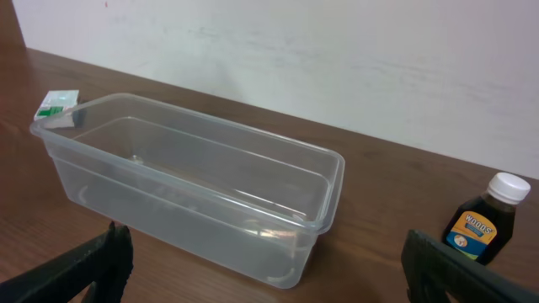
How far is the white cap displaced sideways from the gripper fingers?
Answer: right by 9.4 inches
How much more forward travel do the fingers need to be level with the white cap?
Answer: 6.2 inches
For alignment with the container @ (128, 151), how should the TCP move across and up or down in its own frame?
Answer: left by 8.0 inches; down by 3.7 inches
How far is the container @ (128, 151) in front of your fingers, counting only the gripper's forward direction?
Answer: 11.3 inches
